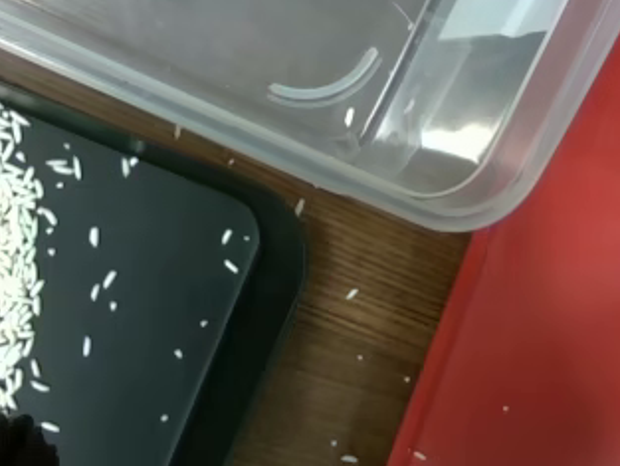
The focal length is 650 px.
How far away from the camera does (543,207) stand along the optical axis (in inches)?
9.55

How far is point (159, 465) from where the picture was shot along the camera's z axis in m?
0.235

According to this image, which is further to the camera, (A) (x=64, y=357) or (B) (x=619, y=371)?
(B) (x=619, y=371)

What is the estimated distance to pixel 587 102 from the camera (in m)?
0.237

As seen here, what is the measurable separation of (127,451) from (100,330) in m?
0.045

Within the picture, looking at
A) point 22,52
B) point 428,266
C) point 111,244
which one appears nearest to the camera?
point 22,52

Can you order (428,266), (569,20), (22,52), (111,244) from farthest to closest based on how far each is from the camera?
1. (428,266)
2. (111,244)
3. (22,52)
4. (569,20)

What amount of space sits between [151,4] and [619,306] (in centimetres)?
21.1

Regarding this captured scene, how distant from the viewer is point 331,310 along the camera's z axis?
239mm

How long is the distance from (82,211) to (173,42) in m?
0.062

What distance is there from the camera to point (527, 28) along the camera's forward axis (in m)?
0.149

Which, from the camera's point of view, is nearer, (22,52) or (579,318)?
(22,52)

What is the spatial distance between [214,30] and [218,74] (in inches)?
0.55

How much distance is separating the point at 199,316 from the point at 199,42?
92mm

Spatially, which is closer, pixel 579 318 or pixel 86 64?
pixel 86 64

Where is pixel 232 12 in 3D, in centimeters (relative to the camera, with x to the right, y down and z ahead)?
(-2.5, -7.2, 21.1)

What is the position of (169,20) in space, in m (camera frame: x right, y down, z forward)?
(-0.045, -0.068, 0.209)

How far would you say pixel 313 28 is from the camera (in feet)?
0.705

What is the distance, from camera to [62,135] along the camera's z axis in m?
0.210

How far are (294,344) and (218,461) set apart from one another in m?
0.048

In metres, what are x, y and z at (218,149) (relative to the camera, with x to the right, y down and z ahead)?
(-0.030, -0.028, 0.220)

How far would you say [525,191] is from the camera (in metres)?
0.128

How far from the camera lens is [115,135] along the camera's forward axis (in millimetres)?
213
